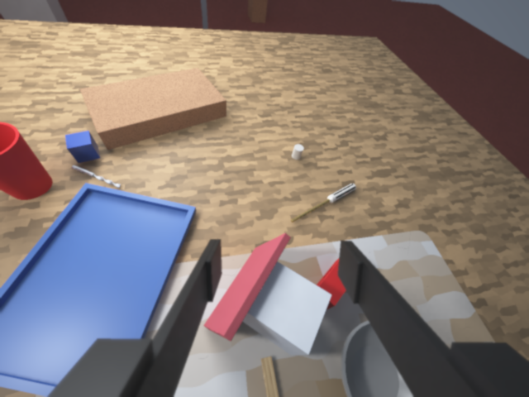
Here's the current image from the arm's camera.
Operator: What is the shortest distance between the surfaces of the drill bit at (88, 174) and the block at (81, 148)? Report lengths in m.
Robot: 0.008 m
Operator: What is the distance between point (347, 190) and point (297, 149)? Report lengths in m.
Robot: 0.116 m
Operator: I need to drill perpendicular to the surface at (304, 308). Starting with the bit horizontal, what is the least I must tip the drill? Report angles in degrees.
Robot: 90°
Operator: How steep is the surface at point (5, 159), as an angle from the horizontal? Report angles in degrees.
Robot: 83°
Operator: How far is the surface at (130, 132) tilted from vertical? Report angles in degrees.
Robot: 0°
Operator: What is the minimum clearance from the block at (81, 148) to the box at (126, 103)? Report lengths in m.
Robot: 0.011 m
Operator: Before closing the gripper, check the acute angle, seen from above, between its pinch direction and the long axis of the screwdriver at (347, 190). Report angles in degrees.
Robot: 34°
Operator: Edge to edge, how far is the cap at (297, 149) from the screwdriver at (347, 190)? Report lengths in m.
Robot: 0.097 m
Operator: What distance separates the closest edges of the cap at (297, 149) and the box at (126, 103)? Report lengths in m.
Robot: 0.166 m
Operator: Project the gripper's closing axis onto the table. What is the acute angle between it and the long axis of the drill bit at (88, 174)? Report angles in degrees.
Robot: 20°
